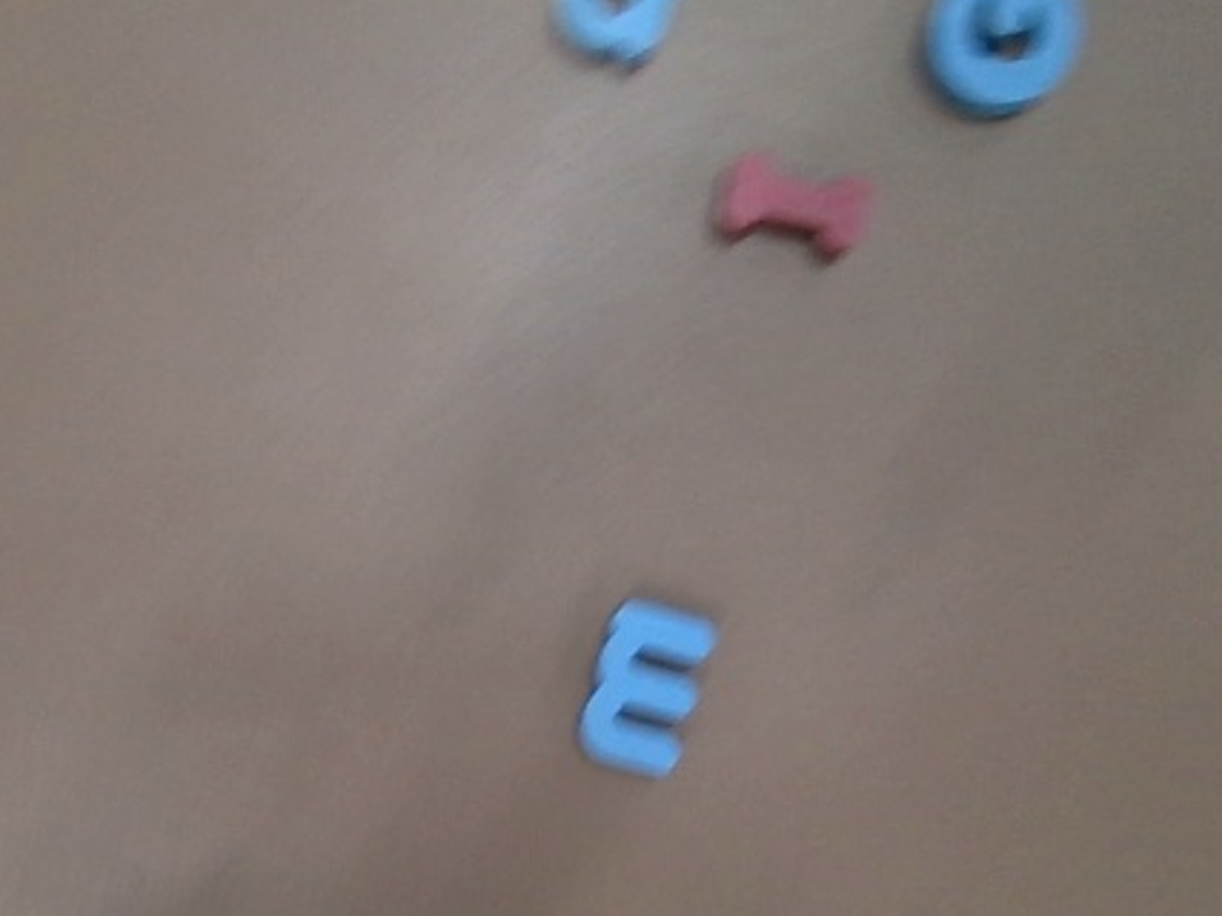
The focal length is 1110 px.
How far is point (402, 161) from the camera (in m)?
0.254
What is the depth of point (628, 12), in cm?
24.7
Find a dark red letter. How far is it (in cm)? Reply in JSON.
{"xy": [791, 207], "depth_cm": 25.0}
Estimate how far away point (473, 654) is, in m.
0.264
